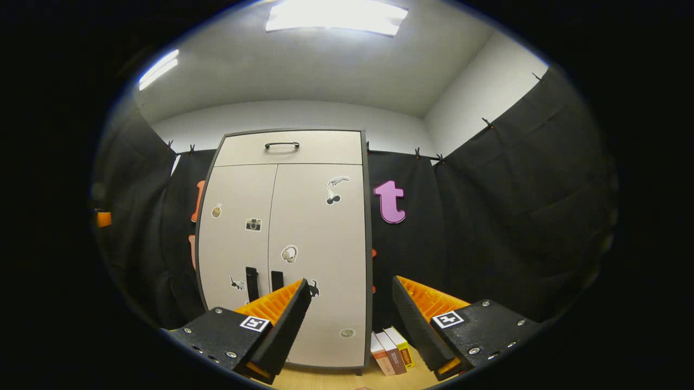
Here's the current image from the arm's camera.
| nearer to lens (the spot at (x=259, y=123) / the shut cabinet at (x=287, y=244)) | The shut cabinet at (x=287, y=244) |
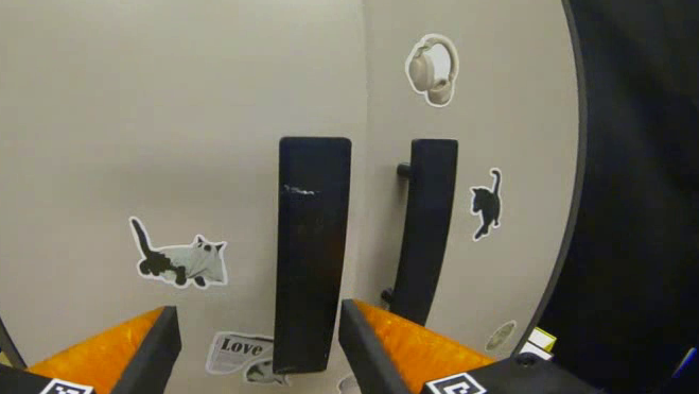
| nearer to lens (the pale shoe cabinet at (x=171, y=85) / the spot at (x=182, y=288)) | The pale shoe cabinet at (x=171, y=85) |
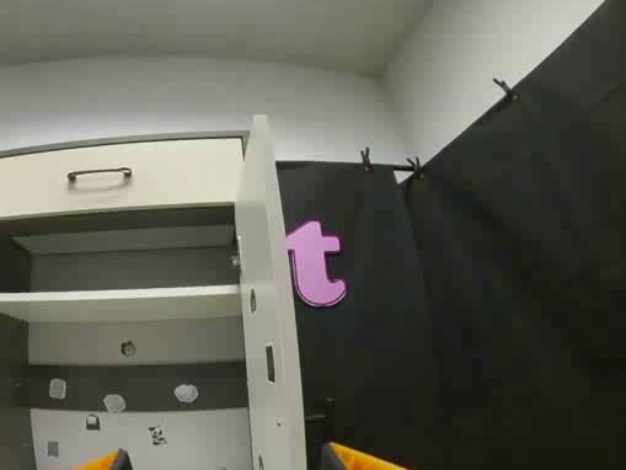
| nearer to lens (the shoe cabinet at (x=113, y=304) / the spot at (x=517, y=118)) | The shoe cabinet at (x=113, y=304) |
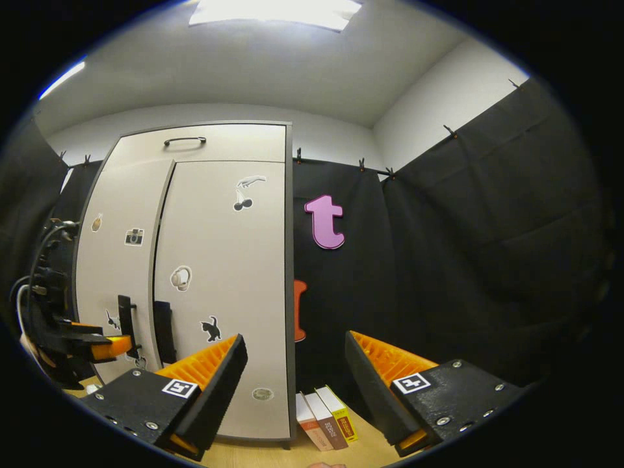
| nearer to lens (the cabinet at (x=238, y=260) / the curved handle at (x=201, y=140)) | The cabinet |
